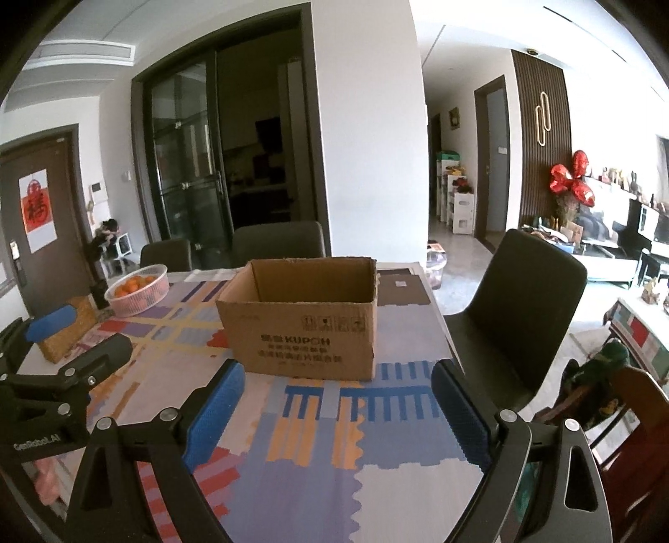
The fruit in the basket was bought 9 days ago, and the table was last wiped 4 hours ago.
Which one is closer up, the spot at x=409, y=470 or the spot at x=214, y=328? the spot at x=409, y=470
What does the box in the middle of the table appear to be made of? It appears to be made of brown cardboard.
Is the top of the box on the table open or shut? Open
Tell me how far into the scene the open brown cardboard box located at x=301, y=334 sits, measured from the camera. around 13.8 in
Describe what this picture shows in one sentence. A home interior seen from behind black gripper jaws with blue pads, with a cardboard box and a basket of orange fruit on a table with a colourful patterned covering, and dark chairs around it.
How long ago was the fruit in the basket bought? 9 days ago
